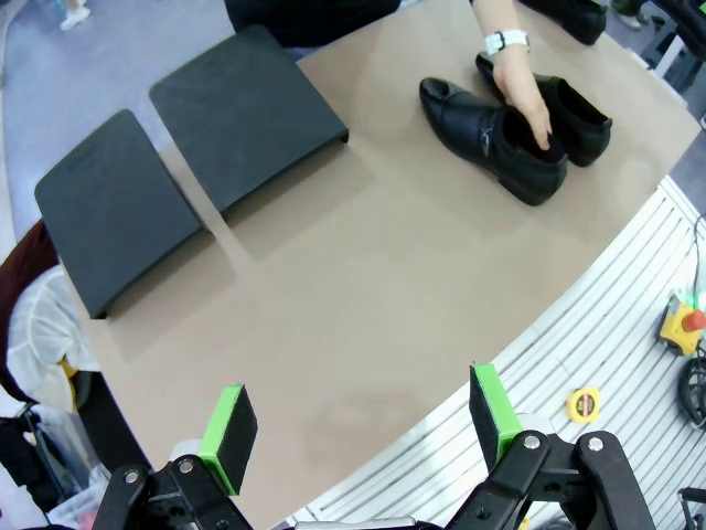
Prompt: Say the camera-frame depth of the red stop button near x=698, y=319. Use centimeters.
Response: 51.4 cm

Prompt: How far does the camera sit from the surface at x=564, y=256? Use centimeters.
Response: 53.1 cm

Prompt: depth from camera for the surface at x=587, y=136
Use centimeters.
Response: 49.9 cm

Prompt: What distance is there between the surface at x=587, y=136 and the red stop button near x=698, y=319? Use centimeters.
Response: 38.6 cm

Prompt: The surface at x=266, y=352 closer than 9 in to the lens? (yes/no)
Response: no

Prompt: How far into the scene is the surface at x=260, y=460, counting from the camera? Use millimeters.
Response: 471 mm

